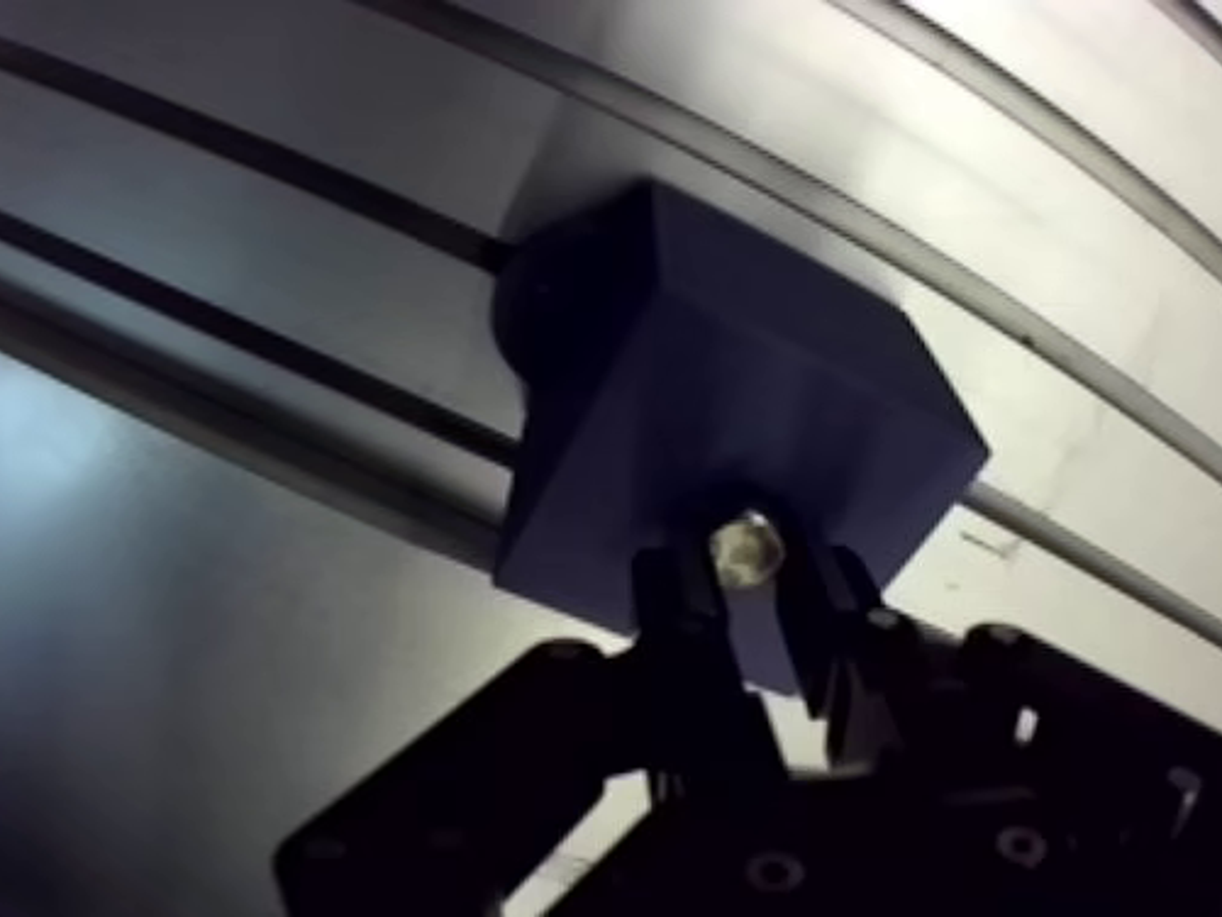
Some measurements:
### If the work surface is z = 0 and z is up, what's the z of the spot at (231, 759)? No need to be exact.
Its height is 0 centimeters.

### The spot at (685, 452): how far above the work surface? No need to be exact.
Its height is 7 centimeters.

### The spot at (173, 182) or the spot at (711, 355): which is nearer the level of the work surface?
It's the spot at (173, 182).

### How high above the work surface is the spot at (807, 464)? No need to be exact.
It's 7 centimeters up.

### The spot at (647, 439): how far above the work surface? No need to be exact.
It's 7 centimeters up.

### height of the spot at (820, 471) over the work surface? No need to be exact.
Its height is 7 centimeters.

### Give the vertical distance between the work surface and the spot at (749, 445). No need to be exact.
It's 7 centimeters up.

